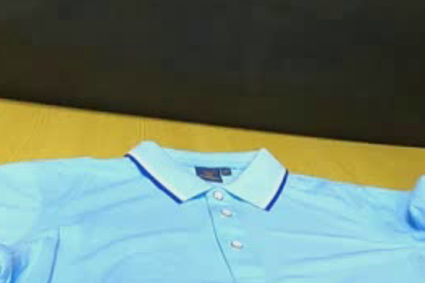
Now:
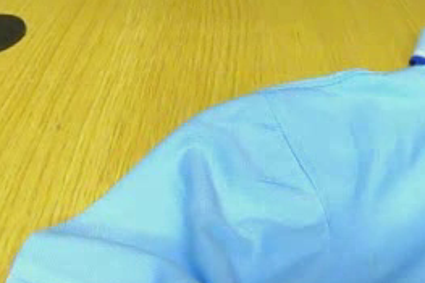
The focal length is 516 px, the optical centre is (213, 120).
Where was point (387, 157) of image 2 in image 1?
[78, 194]
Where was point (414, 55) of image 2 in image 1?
[127, 153]
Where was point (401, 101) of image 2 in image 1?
[106, 172]
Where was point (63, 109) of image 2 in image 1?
out of view
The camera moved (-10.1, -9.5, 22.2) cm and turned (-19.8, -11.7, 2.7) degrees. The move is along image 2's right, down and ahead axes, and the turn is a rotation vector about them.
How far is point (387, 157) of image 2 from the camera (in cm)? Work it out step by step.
In image 1: (78, 194)
Lens distortion: too large to triangulate
Depth ≈ 21.6 cm
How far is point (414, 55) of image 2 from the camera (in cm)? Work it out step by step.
In image 1: (127, 153)
Lens distortion: too large to triangulate
Depth ≈ 28.4 cm
